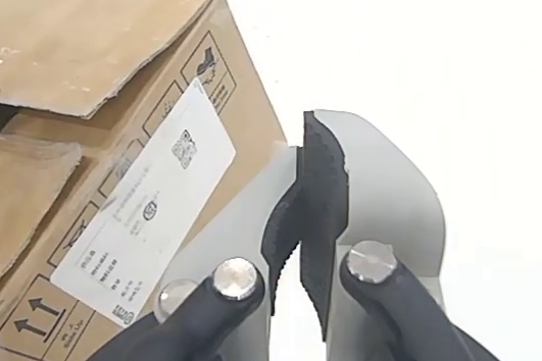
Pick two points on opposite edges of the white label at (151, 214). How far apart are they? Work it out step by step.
Physical size ≈ 12.6 cm
Edge pixels: (87, 305), (219, 120)
Apparent size = √((219 - 87)² + (305 - 120)²) = 227 px
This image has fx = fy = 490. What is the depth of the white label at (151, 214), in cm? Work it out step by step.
Depth = focal length · physical size / apparent size = 490 · 12.6 / 227 = 27.2 cm
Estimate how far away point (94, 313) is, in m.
0.250
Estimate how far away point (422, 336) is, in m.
0.075
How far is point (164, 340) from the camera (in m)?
0.075
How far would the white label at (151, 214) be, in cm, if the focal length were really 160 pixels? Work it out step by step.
Depth = focal length · physical size / apparent size = 160 · 12.6 / 227 = 8.9 cm
